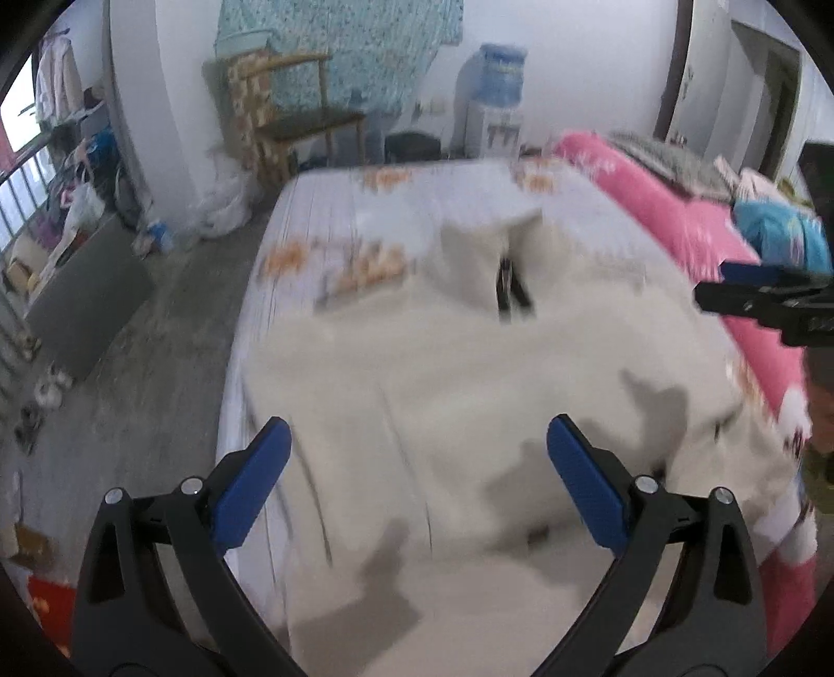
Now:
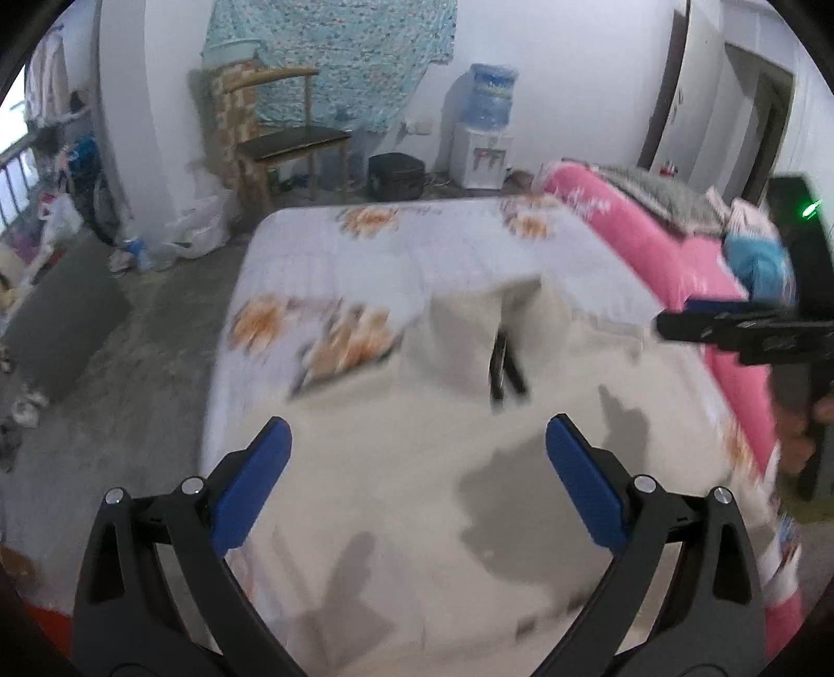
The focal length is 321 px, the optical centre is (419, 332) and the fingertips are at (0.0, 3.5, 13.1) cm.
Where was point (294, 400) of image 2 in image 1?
[318, 315]
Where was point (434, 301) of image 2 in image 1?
[444, 227]
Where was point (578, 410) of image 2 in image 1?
[582, 326]
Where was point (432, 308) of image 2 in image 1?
[442, 234]
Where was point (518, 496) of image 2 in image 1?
[526, 397]
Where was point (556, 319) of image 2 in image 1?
[557, 246]
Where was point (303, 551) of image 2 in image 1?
[317, 443]
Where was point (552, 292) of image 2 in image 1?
[553, 224]
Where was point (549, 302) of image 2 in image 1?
[550, 232]
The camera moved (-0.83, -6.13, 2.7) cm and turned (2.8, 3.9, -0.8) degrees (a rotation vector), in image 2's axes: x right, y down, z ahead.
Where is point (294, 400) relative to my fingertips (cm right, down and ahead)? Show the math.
In image 1: (318, 315)
Lens distortion: too large to triangulate
Depth ≈ 24.2 cm
Right of the camera ≈ -10.1 cm
Down from the camera ≈ 5.6 cm
From the fingertips = (right, down, depth) − fingertips = (-10.1, 5.6, 24.2) − (0.0, 3.5, 13.1) = (-10.1, 2.1, 11.1) cm
Between the fingers? no
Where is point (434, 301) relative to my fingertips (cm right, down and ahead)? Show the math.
In image 1: (444, 227)
Lens distortion: too large to triangulate
Depth ≈ 28.6 cm
Right of the camera = (x − centre x) × depth / focal length = (434 − 419) × 28.6 / 321 = 1.3 cm
Down from the camera = (y − centre y) × depth / focal length = (301 − 332) × 28.6 / 321 = -2.8 cm
From the fingertips = (right, down, depth) − fingertips = (1.3, -2.8, 28.6) − (0.0, 3.5, 13.1) = (1.3, -6.3, 15.5) cm
Between the fingers? no
